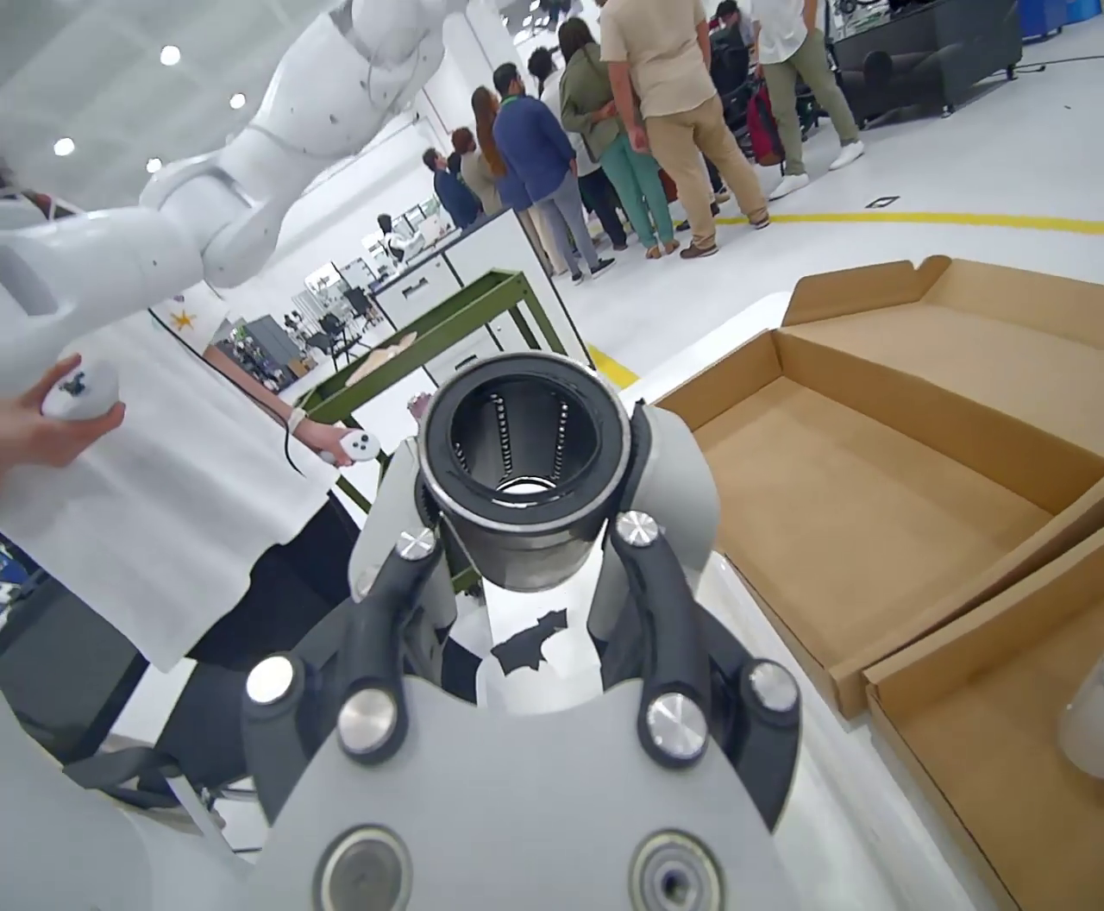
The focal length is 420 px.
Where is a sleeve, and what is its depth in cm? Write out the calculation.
Pixel: (197, 314)
Endpoints: (173, 333), (221, 299)
Apparent size = √((221 - 173)² + (333 - 299)²) = 59 px
Physical size ≈ 8.5 cm
Distance = focal length · physical size / apparent size = 420 · 8.5 / 59 = 60.5 cm
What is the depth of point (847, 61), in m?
2.66
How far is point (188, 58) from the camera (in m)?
3.75
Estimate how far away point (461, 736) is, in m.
0.06
